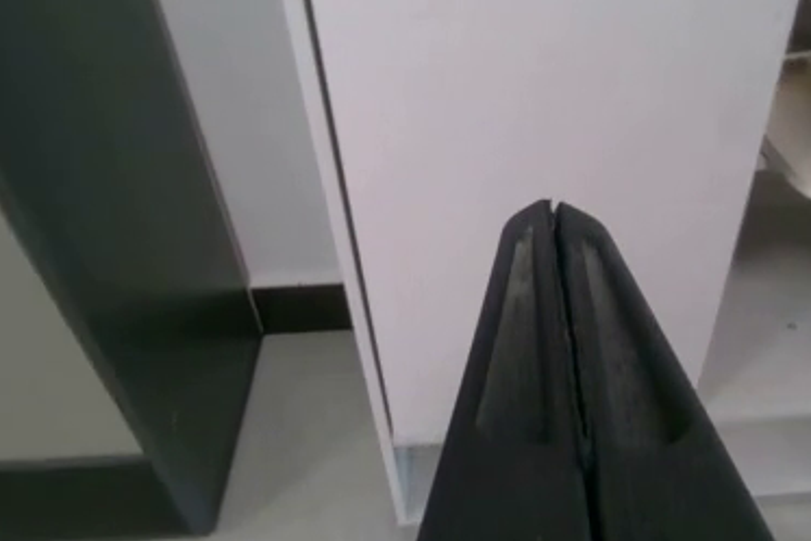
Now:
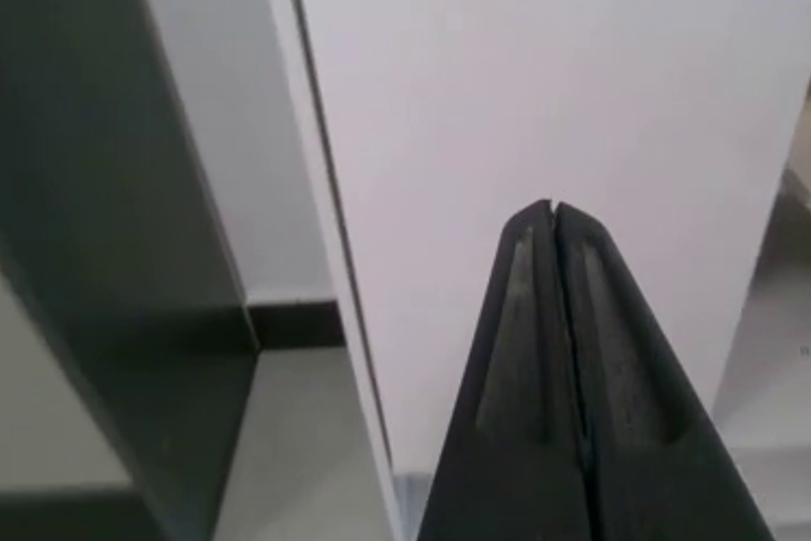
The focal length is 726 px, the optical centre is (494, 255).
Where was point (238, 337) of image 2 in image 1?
[242, 320]
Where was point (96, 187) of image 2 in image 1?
[107, 169]
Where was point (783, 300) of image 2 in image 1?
[771, 279]
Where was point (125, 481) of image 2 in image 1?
[136, 450]
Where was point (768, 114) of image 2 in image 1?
[745, 89]
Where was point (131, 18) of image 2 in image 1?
[138, 8]
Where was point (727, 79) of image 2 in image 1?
[705, 56]
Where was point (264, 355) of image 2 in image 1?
[268, 338]
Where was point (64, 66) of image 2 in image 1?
[76, 52]
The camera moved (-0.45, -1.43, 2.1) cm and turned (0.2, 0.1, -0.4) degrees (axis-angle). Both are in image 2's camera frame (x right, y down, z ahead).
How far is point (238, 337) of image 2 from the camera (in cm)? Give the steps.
Same point in image 1: (242, 320)
Lens distortion: small
With the camera's turn undone = (242, 320) rotated by (-0.2, -0.1, 0.4) degrees = (240, 321)
Parallax in y = 321 - 337 = -16 px
Pixels from centre = 321 - 255 = 66 px
Depth = (focal length * move down - pixels from centre * move ahead) / parallax = (726 * (-1.43) - 66 * 2.1) / (-16) = (-1038.18 - 138.6) / (-16) = -1176.78 / (-16) = 73.5 cm
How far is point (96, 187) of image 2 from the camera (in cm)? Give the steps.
Same point in image 1: (107, 169)
Lens distortion: small
With the camera's turn undone = (107, 169) rotated by (-0.2, -0.1, 0.4) degrees = (106, 169)
Parallax in y = 169 - 187 = -18 px
Pixels from centre = 169 - 255 = -86 px
Depth = (focal length * move down - pixels from centre * move ahead) / parallax = (726 * (-1.43) - (-86) * 2.1) / (-18) = (-1038.18 - (-180.6)) / (-18) = -857.58 / (-18) = 47.6 cm
